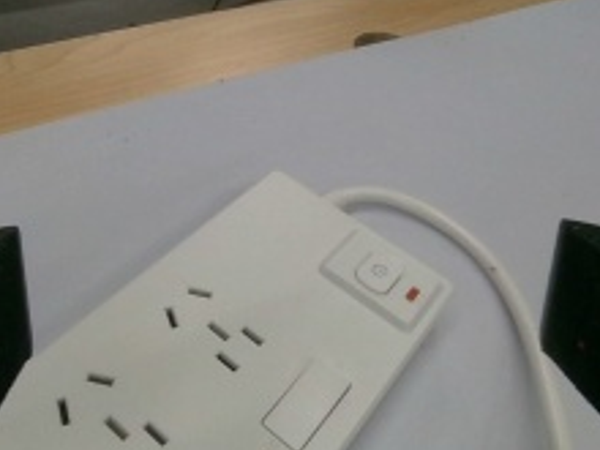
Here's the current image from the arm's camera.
[request] Estimate the true distance between the spot at column 148, row 6 and the spot at column 391, row 426. Give it in inches.
[reply] 60.1in.
[request] What depth does the camera see the spot at column 83, row 165 at in inches?
[reply] 10.1in.
[request] How far does the spot at column 148, row 6 lie from the point of view of this shot in inches?
[reply] 59.9in.
[request] The spot at column 72, row 145 or the spot at column 216, row 399: which one is nearer the camera?
[reply] The spot at column 216, row 399.
[request] Looking from the camera, how much further away is the spot at column 72, row 25 than the spot at column 342, row 88 in inches?
[reply] 41.8in.
[request] What is the depth value of the spot at column 391, row 426 in inches?
[reply] 8.2in.
[request] Now find how far the spot at column 216, row 399 is from the spot at column 72, row 145. Give it in inches.
[reply] 5.9in.
